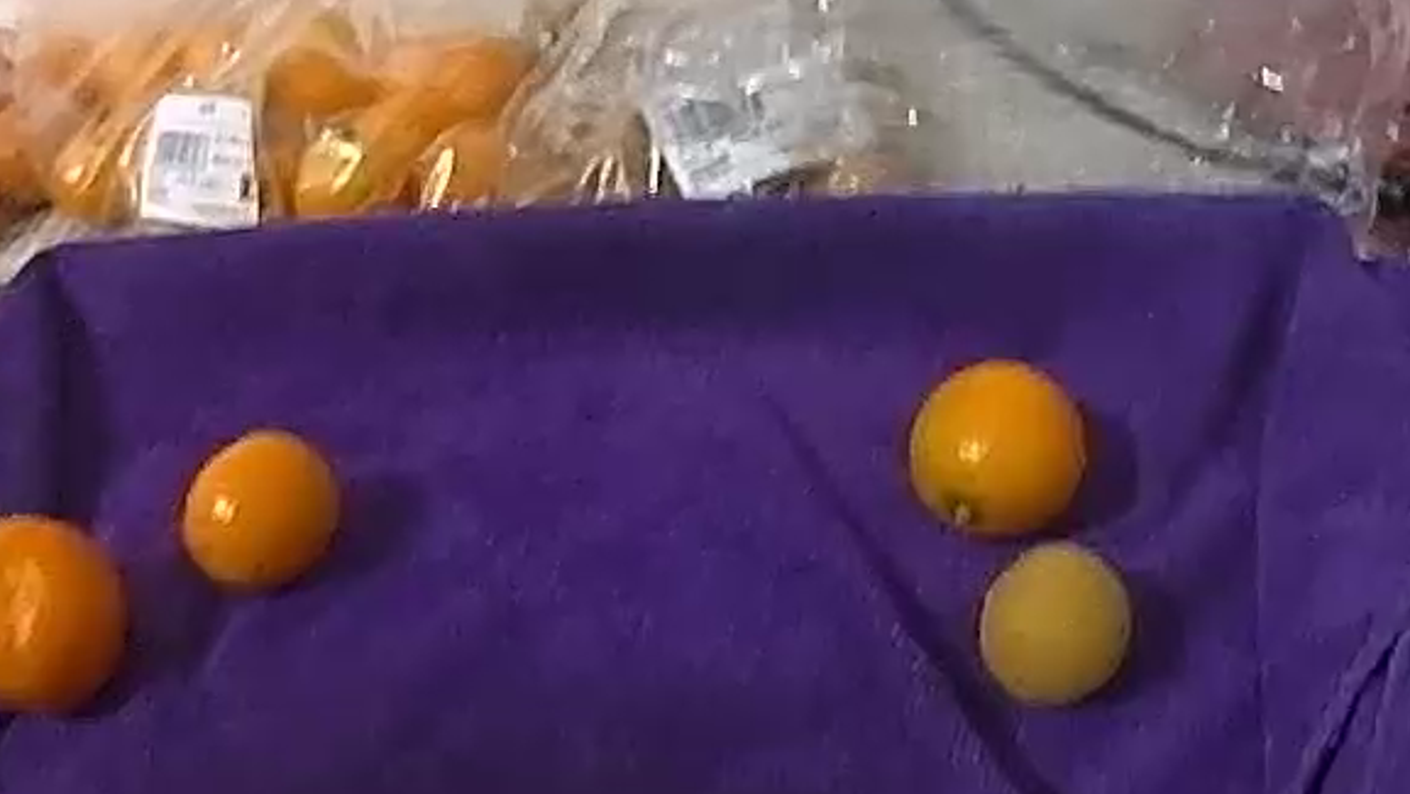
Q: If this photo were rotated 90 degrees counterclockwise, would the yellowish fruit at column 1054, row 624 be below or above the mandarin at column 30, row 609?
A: above
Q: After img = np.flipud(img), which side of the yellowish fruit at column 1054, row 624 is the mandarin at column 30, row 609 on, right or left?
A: left
